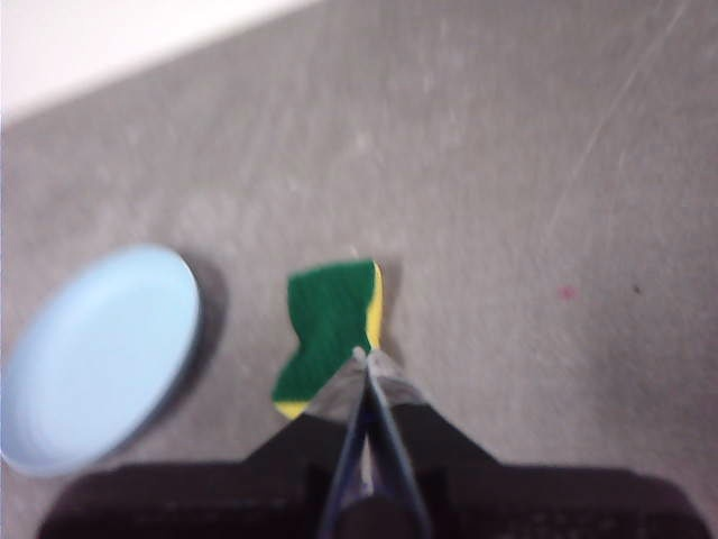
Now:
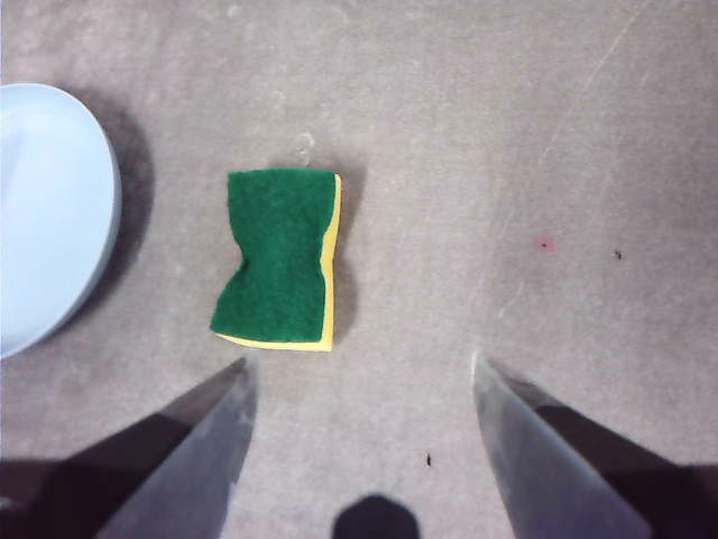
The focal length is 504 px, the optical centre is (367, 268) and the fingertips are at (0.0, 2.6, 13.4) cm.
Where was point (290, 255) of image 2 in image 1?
[339, 328]
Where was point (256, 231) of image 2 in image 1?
[310, 315]
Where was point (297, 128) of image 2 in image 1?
[344, 246]
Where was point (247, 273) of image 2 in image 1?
[304, 353]
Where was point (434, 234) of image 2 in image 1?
[466, 303]
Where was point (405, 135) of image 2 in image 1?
[431, 235]
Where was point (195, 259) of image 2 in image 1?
[261, 361]
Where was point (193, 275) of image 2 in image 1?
[259, 374]
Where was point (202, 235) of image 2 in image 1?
[267, 340]
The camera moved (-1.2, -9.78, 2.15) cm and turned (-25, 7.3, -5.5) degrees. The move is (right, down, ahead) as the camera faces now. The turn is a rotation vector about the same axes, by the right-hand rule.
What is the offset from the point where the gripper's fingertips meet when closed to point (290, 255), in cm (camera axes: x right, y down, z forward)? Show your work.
Same point in image 1: (339, 328)
Lens distortion: small
Without the rotation = (339, 328) rotated by (25, -7.3, 5.5) degrees = (275, 95)
Shift in y = 95 - 255 = -160 px
Pixels from centre = 95 - 268 = -173 px
Depth = (focal length × move down - pixels from centre × move ahead) / shift = (504 × (-9.78) - (-173) × 2.15) / (-160) = (-4929.12 - (-371.95)) / (-160) = -4557.17 / (-160) = 28.5 cm
Right of the camera = (x - centre x) × depth / focal length = (290 - 367) × 28.5 / 504 = -4.4 cm
Down from the camera = (y - centre y) × depth / focal length = (255 - 268) × 28.5 / 504 = -0.7 cm
From the fingertips = (right, down, depth) - fingertips = (-4.4, -0.7, 28.5) - (0.0, 2.6, 13.4) = (-4.4, -3.3, 15.1) cm
Between the fingers? no
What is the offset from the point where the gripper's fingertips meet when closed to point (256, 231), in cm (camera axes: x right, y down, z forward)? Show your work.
Same point in image 1: (310, 315)
Lens distortion: small
Without the rotation = (310, 315) rotated by (25, -7.3, 5.5) degrees = (244, 76)
Shift in y = 76 - 231 = -155 px
Pixels from centre = 76 - 268 = -192 px
Depth = (focal length × move down - pixels from centre × move ahead) / shift = (504 × (-9.78) - (-192) × 2.15) / (-155) = (-4929.12 - (-412.8)) / (-155) = -4516.32 / (-155) = 29.1 cm
Right of the camera = (x - centre x) × depth / focal length = (256 - 367) × 29.1 / 504 = -6.4 cm
Down from the camera = (y - centre y) × depth / focal length = (231 - 268) × 29.1 / 504 = -2.1 cm
From the fingertips = (right, down, depth) - fingertips = (-6.4, -2.1, 29.1) - (0.0, 2.6, 13.4) = (-6.4, -4.7, 15.7) cm
Between the fingers? no
